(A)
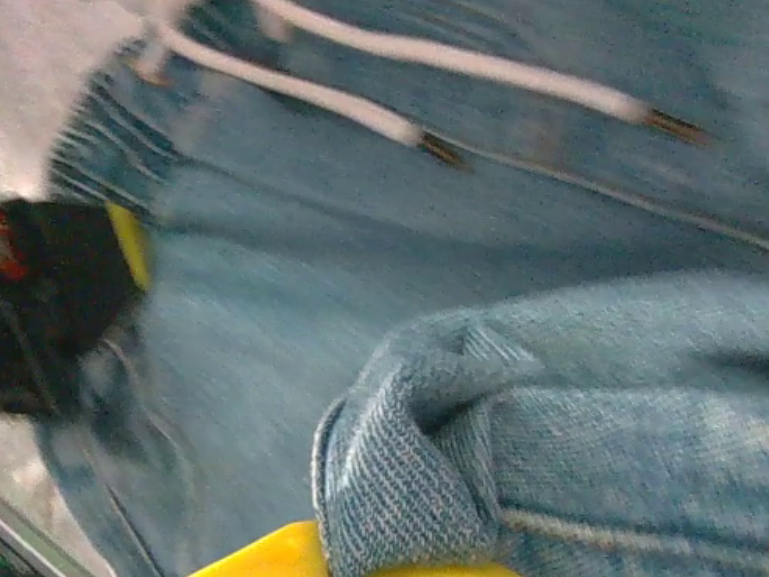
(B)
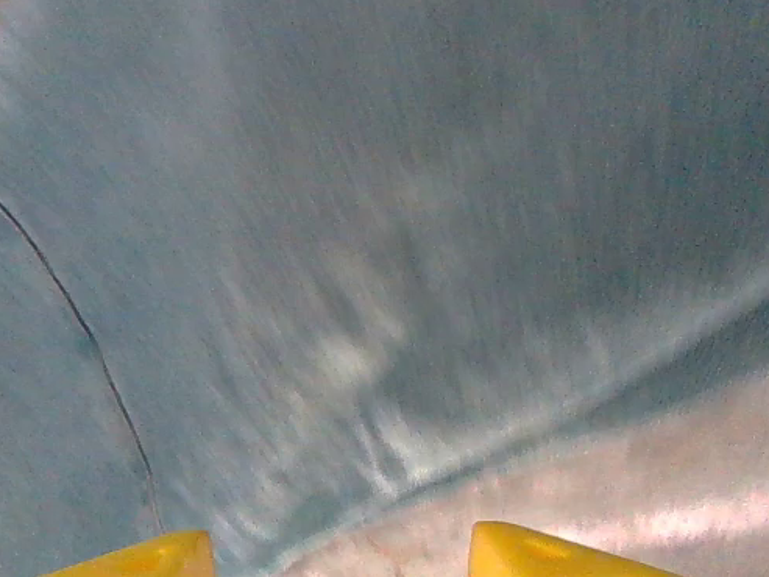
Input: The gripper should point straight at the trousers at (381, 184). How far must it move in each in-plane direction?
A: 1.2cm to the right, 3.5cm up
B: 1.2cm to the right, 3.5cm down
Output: A: 1.2cm to the right, 3.5cm up
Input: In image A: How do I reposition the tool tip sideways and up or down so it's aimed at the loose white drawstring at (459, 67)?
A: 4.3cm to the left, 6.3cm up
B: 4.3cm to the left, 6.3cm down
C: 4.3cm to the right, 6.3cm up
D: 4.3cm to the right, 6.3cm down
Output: C: 4.3cm to the right, 6.3cm up
